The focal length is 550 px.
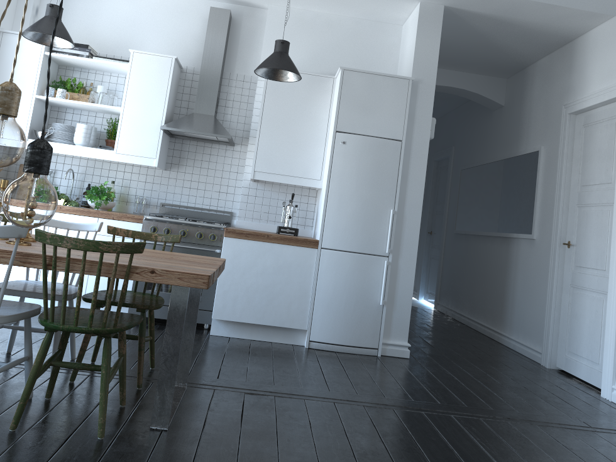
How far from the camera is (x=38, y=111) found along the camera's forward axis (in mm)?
5017

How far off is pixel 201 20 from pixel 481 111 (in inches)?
159

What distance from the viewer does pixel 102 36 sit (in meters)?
5.29

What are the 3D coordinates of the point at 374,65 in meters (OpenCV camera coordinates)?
(0.67, -1.65, 5.36)

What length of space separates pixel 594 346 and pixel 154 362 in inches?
135

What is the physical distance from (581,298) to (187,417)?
3.58 metres

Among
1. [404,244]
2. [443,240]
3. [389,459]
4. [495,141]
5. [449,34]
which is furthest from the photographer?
[443,240]

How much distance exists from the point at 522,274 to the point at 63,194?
4573mm

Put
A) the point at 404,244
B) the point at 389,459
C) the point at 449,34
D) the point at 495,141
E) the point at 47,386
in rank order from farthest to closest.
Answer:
the point at 495,141
the point at 449,34
the point at 404,244
the point at 47,386
the point at 389,459

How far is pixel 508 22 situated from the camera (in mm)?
4959

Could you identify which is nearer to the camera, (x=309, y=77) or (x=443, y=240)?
(x=309, y=77)

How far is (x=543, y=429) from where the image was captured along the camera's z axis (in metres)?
3.37

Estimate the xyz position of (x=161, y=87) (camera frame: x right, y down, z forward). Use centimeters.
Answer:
(-135, -131, 498)

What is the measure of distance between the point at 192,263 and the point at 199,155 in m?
2.61

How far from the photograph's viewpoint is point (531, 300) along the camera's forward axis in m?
5.61

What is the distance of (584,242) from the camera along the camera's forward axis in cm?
486

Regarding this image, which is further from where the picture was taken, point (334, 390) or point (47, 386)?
point (334, 390)

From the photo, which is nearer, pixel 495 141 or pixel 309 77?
pixel 309 77

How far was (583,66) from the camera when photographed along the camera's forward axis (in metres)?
4.97

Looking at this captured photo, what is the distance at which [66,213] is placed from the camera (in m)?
4.81

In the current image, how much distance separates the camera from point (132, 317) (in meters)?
2.75

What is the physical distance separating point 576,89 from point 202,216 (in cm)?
376

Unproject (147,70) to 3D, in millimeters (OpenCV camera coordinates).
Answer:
(-1479, -1474, 4961)
